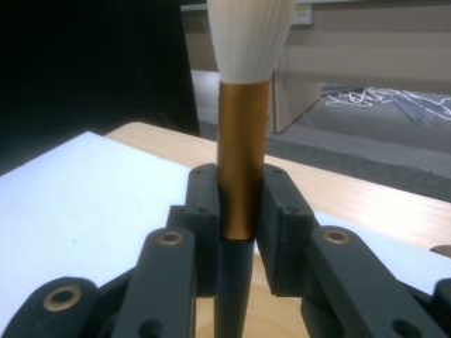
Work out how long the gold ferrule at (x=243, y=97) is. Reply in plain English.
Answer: close to 0.05 meters
